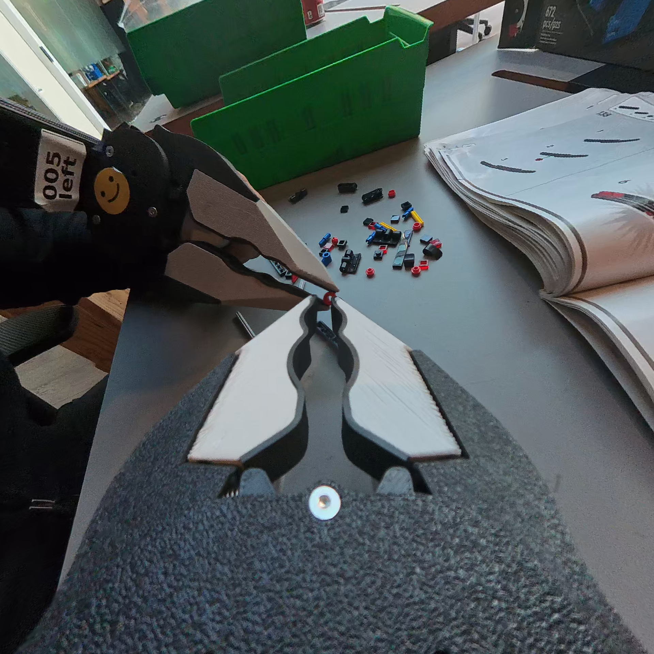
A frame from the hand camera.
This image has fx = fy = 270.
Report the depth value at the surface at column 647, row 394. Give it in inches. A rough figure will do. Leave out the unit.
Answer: 5
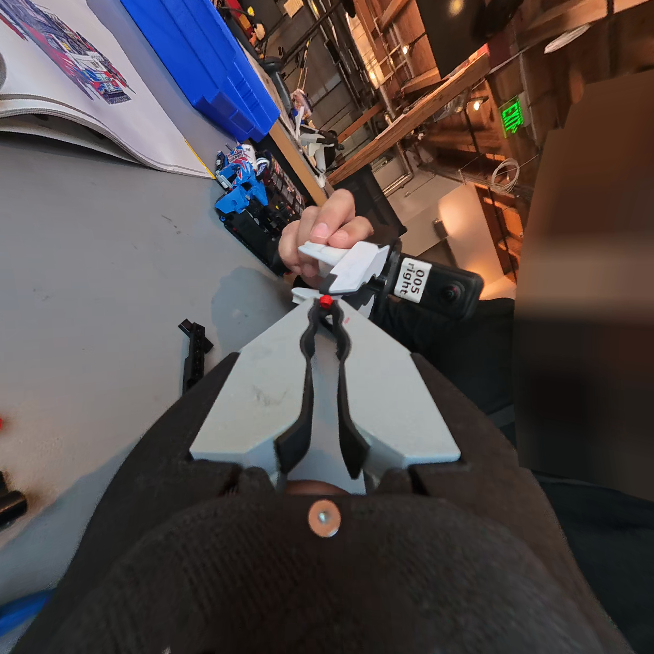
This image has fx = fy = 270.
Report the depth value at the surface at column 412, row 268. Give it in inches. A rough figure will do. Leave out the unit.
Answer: 11
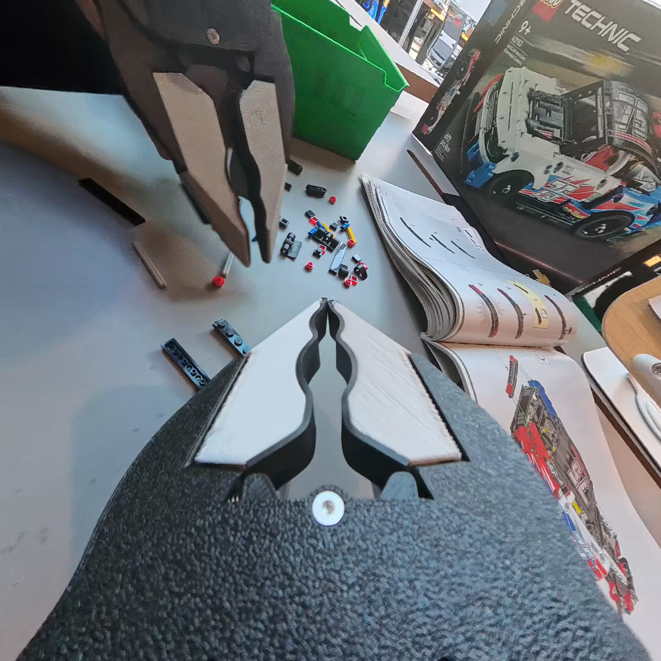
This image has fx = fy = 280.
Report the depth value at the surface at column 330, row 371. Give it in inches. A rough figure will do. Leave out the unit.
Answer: 8
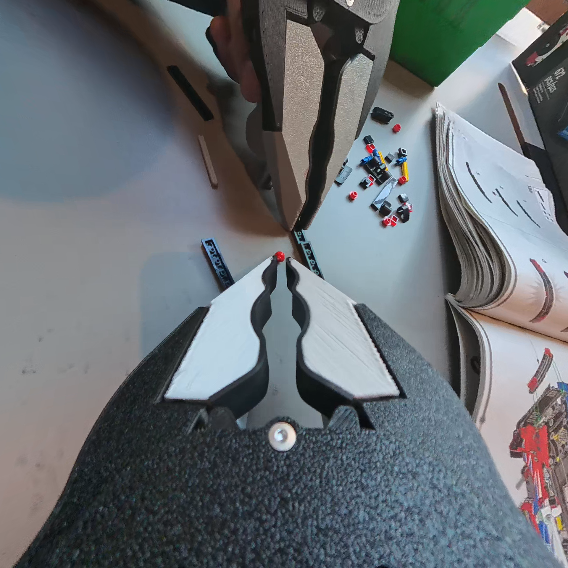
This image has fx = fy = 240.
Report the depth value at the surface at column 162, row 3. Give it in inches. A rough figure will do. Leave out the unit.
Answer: 8
